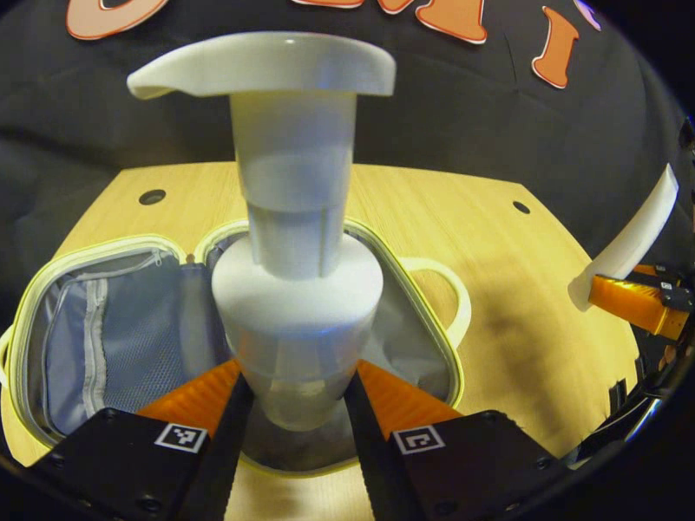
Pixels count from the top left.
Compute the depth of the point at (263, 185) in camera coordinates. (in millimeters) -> 57
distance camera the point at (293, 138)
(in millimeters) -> 50
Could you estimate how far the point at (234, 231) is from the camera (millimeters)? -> 316
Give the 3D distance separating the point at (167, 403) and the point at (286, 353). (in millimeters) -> 64
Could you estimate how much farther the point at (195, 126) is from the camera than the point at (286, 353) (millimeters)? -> 356
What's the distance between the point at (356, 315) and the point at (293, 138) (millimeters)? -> 53
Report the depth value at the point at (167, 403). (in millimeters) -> 81
